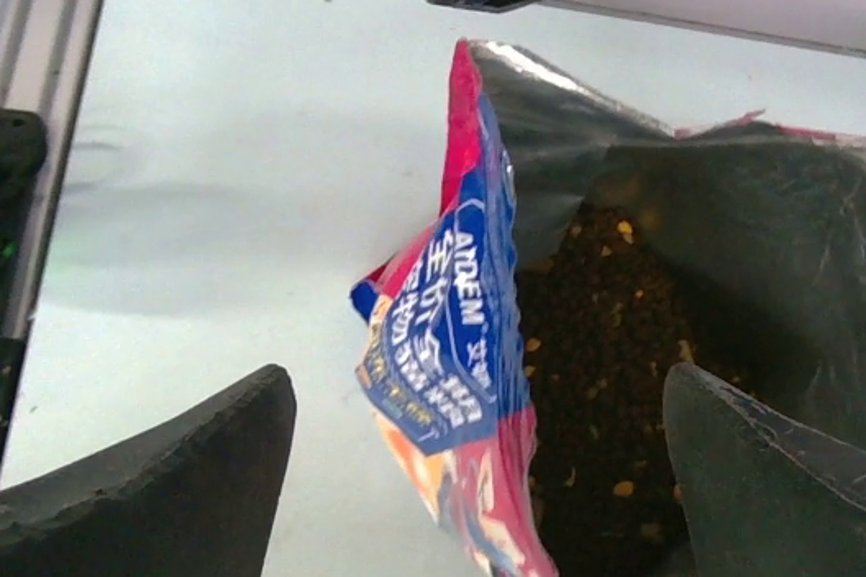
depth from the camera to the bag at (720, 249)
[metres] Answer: about 0.356 metres
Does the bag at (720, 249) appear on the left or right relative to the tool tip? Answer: right
